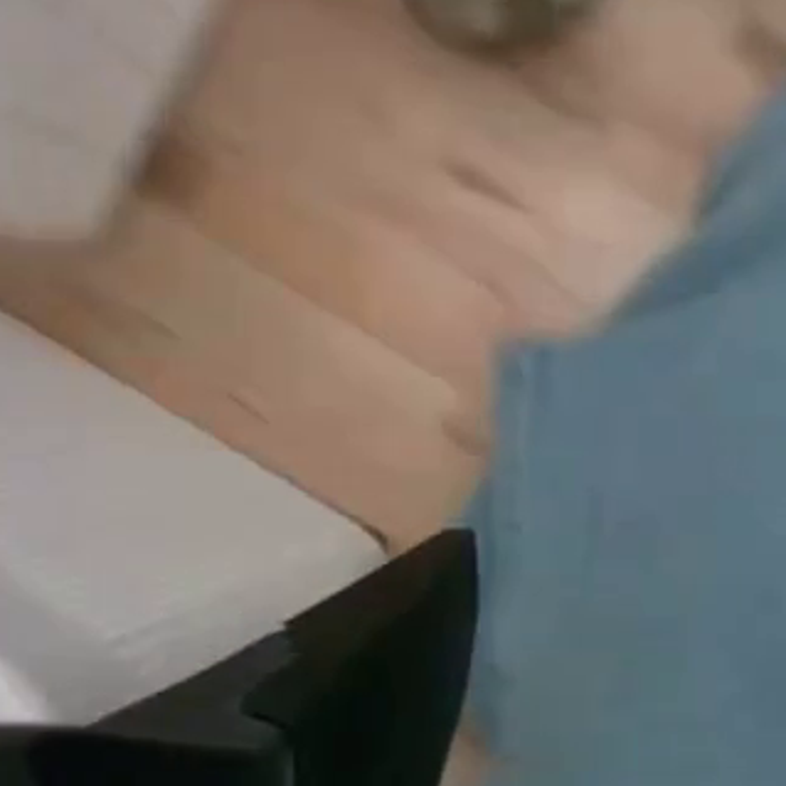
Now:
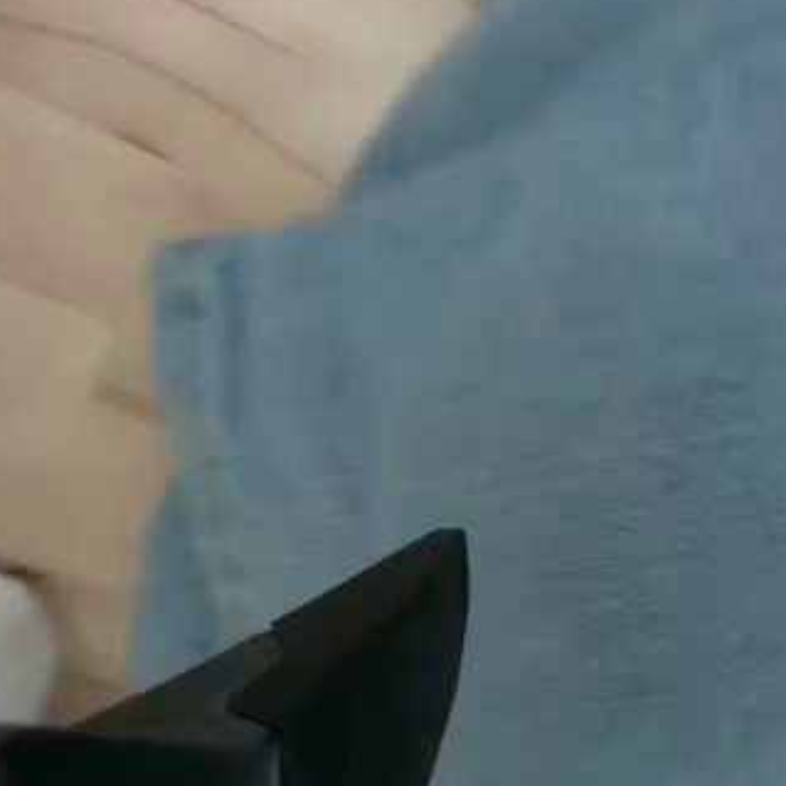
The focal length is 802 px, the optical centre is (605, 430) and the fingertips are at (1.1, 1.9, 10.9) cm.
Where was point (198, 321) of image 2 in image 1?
[516, 387]
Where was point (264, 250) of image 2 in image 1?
[561, 348]
